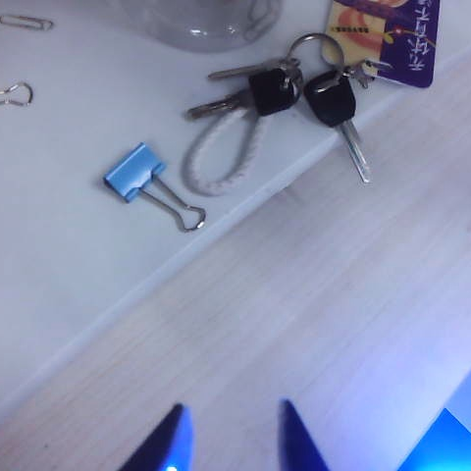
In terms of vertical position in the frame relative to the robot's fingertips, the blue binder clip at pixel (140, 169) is further up.
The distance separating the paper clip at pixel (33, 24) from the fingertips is 24 cm.
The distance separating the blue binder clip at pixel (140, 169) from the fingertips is 15 cm.
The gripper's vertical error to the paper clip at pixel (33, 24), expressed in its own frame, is 6 cm up.
